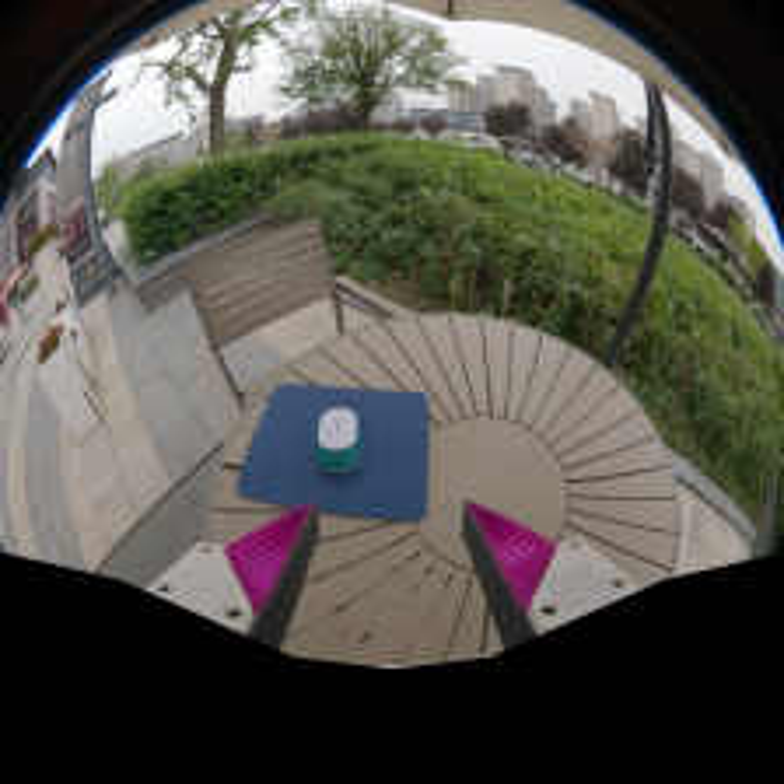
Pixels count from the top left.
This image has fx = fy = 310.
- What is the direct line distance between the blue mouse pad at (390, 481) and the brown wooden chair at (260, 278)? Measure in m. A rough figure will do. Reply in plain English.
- Estimated: 0.75 metres.
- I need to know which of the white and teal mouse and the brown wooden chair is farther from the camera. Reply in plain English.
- My answer is the brown wooden chair.
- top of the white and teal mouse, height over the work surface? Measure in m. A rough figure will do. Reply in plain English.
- It reaches 0.04 metres.
